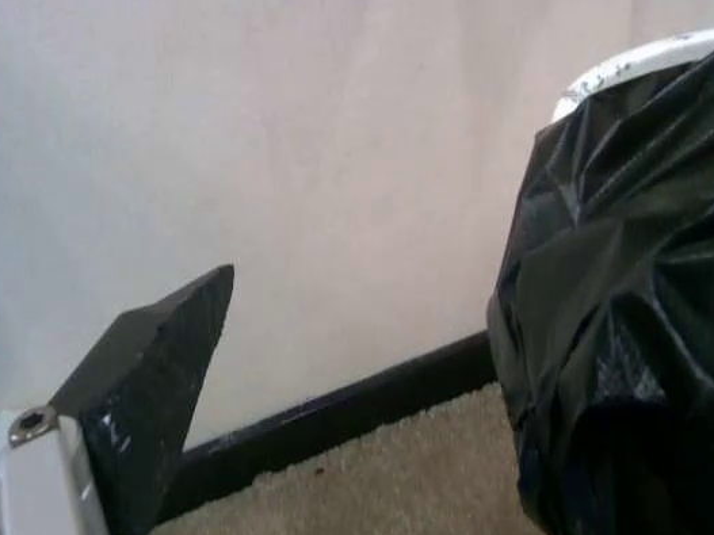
the camera and point column 413, row 348 more than 13 inches apart?
[A] Yes
[B] No
[A] Yes
how far point column 11, row 25 from point column 134, row 213
[A] 9 inches
[B] 6 inches
[C] 4 inches
[C] 4 inches
How far does the camera sit from point column 416, row 243?
[A] 15 inches
[B] 28 inches
[C] 5 inches
[D] 8 inches
[A] 15 inches
For this photo, is point column 442, row 351 or point column 11, row 25 closer to the camera?
[A] point column 11, row 25
[B] point column 442, row 351
[A] point column 11, row 25
How far from point column 416, row 243 is point column 109, row 137?
[A] 14 inches
[B] 10 inches
[C] 7 inches
[D] 20 inches
[B] 10 inches
Range to point column 134, row 213?
[A] 23 inches
[B] 12 inches
[B] 12 inches
